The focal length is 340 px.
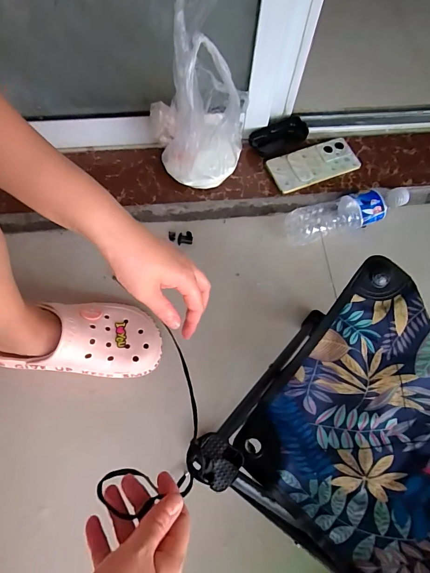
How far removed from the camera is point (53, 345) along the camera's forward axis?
448 mm

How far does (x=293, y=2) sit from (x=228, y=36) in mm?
97

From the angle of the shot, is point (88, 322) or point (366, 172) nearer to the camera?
point (88, 322)

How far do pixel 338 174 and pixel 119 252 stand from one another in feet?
1.533

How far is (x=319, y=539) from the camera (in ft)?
1.021

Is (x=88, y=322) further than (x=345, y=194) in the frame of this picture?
No

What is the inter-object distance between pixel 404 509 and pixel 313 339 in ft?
0.576

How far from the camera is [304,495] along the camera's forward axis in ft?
1.111

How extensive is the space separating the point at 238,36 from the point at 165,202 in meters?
0.266

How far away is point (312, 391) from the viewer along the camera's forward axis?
372 mm

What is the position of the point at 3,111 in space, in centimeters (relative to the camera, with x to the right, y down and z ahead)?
(-17.6, -14.6, 28.7)

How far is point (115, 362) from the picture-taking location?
0.485m

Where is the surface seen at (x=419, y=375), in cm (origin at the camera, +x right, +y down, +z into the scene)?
(20.5, 8.9, 34.5)

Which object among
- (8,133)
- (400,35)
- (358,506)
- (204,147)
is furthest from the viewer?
(400,35)

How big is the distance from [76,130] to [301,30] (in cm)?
39.3

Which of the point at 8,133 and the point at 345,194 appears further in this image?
the point at 345,194

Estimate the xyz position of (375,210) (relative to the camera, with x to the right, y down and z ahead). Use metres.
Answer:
(0.268, -0.126, 0.576)

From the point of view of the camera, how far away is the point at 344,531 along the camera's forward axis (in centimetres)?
32.4

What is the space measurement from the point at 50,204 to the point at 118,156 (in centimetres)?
36.7

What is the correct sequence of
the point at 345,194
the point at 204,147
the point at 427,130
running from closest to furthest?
the point at 204,147 < the point at 345,194 < the point at 427,130

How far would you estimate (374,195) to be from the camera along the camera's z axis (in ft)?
1.866

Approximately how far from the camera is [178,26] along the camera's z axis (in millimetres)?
391

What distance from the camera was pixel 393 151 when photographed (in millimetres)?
648
